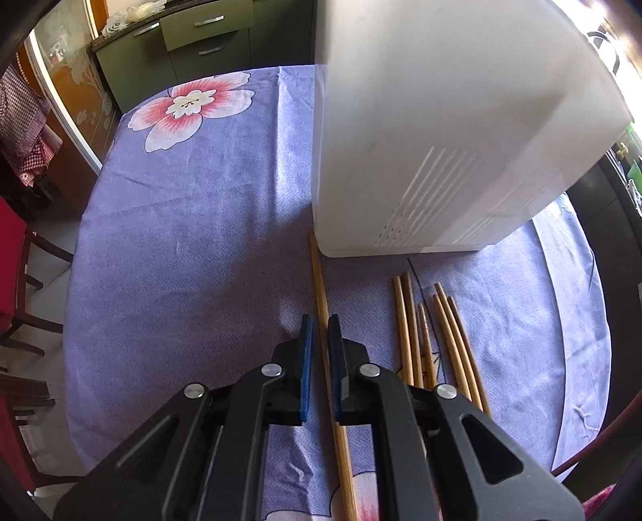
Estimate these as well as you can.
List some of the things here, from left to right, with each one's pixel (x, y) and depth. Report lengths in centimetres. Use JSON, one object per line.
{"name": "wooden chopstick", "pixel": [407, 378], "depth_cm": 12.2}
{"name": "wooden chopstick", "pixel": [408, 297], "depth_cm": 14.1}
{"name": "wooden chopstick", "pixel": [430, 382], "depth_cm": 12.1}
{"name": "wooden chopstick", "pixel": [456, 360], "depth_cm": 12.6}
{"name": "wooden chopstick", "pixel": [475, 397], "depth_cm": 11.4}

